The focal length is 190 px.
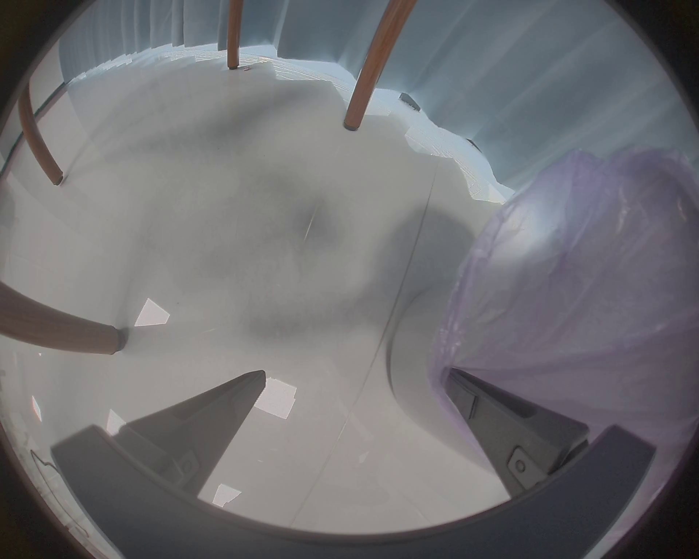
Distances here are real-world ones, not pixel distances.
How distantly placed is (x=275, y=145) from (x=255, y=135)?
36mm

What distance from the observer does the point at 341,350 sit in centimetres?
17.8

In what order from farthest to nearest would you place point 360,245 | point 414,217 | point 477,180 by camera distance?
1. point 477,180
2. point 414,217
3. point 360,245

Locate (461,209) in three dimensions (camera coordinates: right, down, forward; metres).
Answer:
(0.207, -0.130, 0.306)

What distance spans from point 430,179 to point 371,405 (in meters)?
0.35

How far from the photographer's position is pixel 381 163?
0.854 ft

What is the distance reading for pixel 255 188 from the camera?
187mm

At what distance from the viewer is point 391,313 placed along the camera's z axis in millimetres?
206

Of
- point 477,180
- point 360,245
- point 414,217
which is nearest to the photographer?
point 360,245

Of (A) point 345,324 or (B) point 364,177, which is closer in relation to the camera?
(A) point 345,324

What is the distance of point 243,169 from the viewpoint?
0.19 meters

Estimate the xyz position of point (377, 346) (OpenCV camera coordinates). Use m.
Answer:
(0.029, 0.069, 0.192)

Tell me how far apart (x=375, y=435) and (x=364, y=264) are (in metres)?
0.19

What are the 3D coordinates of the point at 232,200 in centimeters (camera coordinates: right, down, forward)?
(-12.8, -8.7, 17.6)

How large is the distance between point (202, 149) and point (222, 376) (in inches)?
10.58

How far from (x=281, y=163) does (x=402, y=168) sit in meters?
0.19

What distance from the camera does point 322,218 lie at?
0.674 feet

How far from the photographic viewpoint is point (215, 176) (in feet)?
0.57

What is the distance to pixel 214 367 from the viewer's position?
136mm

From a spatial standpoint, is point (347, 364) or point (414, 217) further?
point (414, 217)

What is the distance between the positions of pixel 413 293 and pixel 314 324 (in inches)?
4.80

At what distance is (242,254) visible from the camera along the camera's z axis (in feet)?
0.55

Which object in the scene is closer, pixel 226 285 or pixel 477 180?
pixel 226 285
